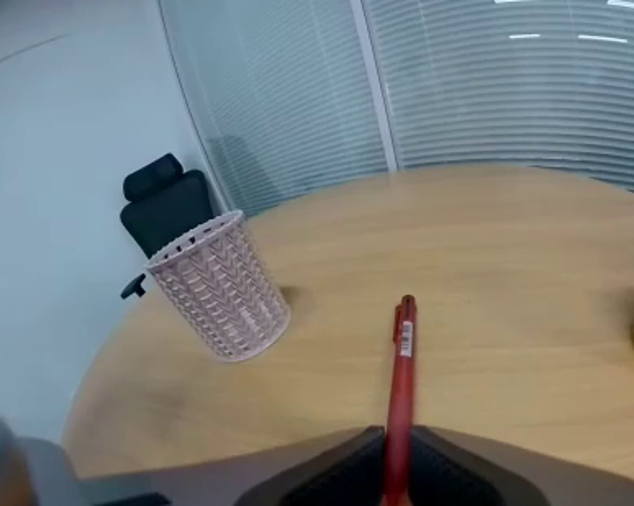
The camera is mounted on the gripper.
distance camera to the red pen located at (400, 372): 11.6 cm.
point (600, 213) depth: 19.1 cm.
point (343, 387) camera range: 13.6 cm.
point (480, 84) camera range: 52.4 cm.
estimated 3D distance, point (516, 316) to the red pen located at (400, 372): 9.2 cm.
